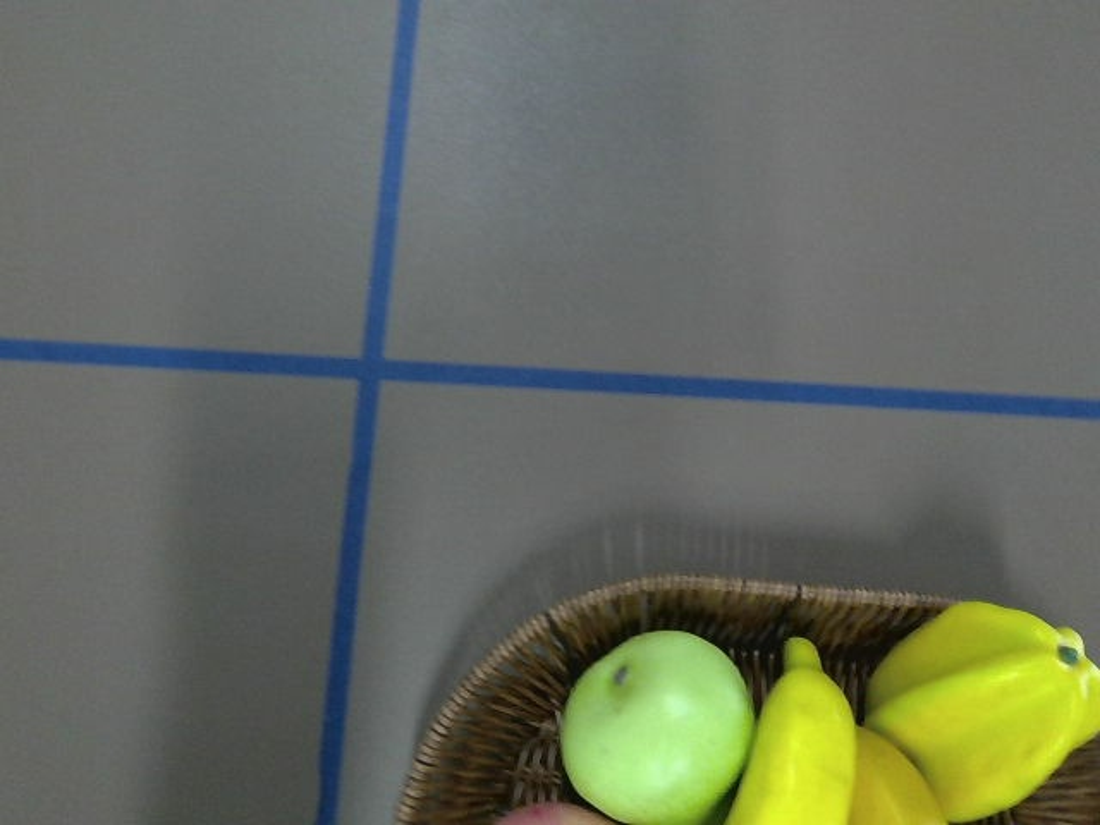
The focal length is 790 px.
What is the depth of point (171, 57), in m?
0.372
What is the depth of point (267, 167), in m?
0.368
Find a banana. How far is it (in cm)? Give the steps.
Pixel: (800, 774)
Edge pixels: (757, 728), (855, 760)
Size in pixels = sqrt((855 - 757)^2 + (760 - 728)^2) = 103 px
Real size: about 3.2 cm
Depth = focal length * real size / size in pixels = 790 * 3.2 / 103 = 24.5 cm
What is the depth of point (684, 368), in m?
0.366
